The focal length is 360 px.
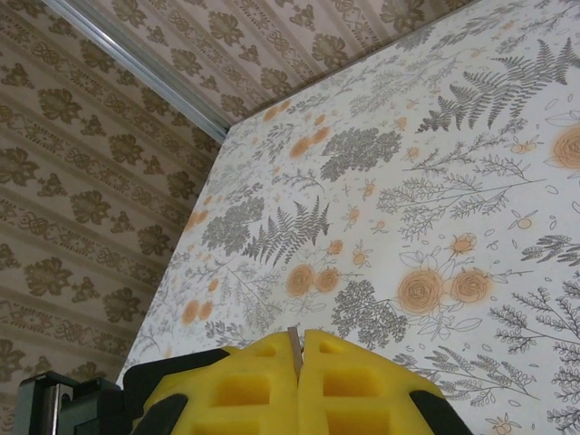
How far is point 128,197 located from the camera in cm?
72.3

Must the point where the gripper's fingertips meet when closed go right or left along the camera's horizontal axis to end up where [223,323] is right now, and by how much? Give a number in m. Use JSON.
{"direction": "left", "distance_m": 0.090}

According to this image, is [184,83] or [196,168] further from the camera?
[196,168]

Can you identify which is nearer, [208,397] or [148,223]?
[208,397]

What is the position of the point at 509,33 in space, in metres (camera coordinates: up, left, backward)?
(0.197, -0.233, -0.376)

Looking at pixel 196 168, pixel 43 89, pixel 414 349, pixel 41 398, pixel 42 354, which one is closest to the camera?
pixel 41 398

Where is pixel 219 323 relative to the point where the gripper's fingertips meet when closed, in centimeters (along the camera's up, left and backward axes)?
(-10.3, 9.6, -36.7)

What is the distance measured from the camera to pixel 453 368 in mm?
253

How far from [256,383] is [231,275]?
0.43m

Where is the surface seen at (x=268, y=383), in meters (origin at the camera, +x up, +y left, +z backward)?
(-0.032, 0.005, -0.069)

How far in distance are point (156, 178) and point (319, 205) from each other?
47.1 centimetres

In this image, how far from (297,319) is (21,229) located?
20.23 inches

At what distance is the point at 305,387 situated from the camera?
0.07m

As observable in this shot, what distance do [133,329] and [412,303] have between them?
59.2 centimetres

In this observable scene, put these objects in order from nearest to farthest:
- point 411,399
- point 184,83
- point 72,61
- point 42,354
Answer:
point 411,399 < point 42,354 < point 72,61 < point 184,83

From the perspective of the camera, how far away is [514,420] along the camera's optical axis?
0.710ft

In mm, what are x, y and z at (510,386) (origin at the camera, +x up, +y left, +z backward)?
(-109, -141, -226)

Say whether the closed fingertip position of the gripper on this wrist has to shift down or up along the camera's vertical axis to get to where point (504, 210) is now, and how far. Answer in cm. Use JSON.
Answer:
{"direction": "up", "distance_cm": 4.1}

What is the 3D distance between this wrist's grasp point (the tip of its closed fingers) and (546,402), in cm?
20.6

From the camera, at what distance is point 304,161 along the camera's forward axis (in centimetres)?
51.6

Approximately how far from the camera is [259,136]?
0.66 meters

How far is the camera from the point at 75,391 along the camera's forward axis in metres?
0.14

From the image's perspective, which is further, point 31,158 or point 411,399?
point 31,158

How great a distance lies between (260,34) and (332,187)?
0.36 meters

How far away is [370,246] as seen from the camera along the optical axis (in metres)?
0.36

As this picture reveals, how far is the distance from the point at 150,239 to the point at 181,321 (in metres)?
0.28

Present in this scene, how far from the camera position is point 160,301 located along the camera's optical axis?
1.965 feet
